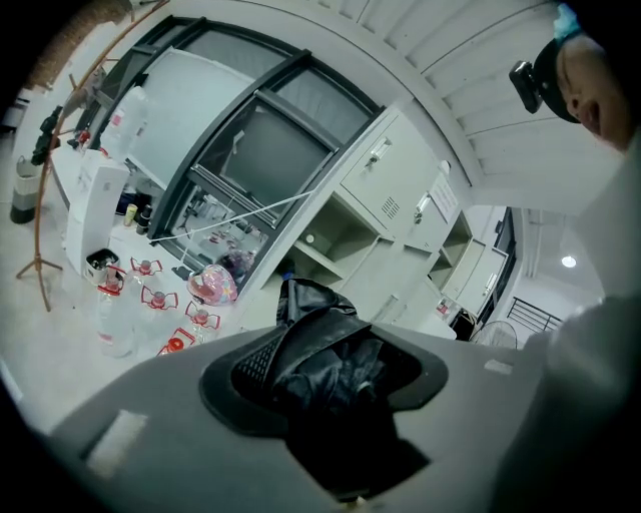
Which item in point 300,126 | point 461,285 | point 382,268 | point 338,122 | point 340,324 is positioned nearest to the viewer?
point 340,324

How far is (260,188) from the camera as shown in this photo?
1223mm

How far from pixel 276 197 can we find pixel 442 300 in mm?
1472

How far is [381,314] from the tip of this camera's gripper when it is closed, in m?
0.299

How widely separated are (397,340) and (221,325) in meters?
1.003

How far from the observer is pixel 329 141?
3.329 feet

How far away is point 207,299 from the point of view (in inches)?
33.36

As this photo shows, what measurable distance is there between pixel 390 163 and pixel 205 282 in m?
1.172

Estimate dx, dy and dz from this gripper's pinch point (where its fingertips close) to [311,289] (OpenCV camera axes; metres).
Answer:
(-0.016, -0.026, 0.007)

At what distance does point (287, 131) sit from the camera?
1.007m

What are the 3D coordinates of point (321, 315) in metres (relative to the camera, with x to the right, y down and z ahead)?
(-0.001, 0.044, 0.106)

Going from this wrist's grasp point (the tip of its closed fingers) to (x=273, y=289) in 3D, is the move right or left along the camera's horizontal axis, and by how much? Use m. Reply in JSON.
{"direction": "left", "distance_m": 0.190}

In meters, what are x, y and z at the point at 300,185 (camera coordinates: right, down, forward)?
(-0.178, -0.572, 1.192)

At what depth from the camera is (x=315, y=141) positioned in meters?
1.042

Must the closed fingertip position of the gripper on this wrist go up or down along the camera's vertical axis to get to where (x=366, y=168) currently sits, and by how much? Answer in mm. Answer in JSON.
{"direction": "up", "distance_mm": 346}

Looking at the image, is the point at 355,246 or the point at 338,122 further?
the point at 338,122

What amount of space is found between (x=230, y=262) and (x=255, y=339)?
57.60 inches

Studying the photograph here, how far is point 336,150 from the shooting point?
1044mm

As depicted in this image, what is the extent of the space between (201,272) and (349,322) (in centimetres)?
111.8

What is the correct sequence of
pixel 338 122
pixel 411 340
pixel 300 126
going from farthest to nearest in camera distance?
1. pixel 338 122
2. pixel 300 126
3. pixel 411 340

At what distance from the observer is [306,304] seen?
11.1 cm

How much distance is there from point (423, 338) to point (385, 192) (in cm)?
53.7

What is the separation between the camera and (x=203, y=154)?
2.721ft

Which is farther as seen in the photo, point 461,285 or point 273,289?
point 461,285

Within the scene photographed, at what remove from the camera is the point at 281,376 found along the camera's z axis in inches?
2.83

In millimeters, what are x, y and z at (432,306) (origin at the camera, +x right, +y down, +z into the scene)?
(641, 303, 744)

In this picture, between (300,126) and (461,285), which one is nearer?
(461,285)
